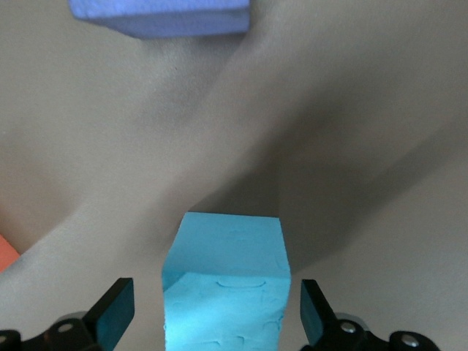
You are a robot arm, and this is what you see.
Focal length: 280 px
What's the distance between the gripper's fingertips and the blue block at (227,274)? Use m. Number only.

0.038

